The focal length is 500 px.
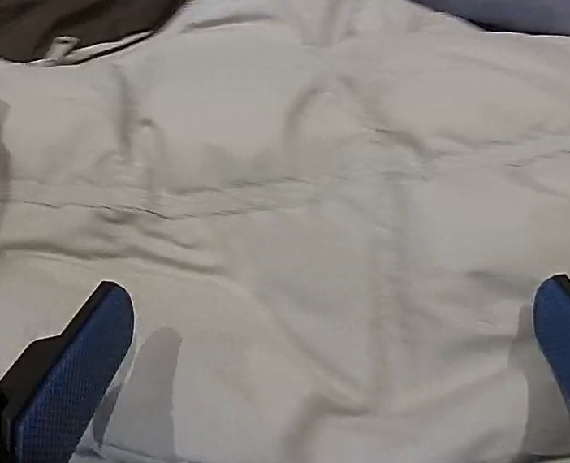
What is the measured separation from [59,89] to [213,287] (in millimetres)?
134

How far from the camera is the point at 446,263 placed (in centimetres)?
12.8

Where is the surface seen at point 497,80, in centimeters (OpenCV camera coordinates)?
(7.9, -5.5, 16.8)

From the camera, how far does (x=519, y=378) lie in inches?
4.27

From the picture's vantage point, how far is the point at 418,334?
12.1 cm

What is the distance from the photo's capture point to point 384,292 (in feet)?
0.427

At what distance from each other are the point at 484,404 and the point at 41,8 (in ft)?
0.990

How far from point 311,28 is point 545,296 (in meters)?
0.186

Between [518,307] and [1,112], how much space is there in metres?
0.220

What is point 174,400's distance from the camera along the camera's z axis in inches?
4.78

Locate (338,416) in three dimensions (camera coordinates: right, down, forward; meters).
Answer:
(0.012, 0.046, 0.117)

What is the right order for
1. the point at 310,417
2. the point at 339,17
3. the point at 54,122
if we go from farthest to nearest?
the point at 339,17 > the point at 54,122 > the point at 310,417

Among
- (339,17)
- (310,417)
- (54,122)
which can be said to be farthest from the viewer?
(339,17)

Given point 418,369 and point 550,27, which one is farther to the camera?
point 550,27

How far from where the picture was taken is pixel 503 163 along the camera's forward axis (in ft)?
0.474

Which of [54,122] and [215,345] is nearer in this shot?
[215,345]

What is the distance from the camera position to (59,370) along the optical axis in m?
0.084

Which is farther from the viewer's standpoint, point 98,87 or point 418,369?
point 98,87

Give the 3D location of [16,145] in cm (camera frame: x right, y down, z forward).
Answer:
(-11.5, -3.2, 18.8)

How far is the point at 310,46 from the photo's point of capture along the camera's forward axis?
0.741 ft

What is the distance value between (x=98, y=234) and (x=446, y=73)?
0.140 meters

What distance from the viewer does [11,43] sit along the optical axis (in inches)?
9.72

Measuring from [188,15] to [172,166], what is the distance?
0.386ft
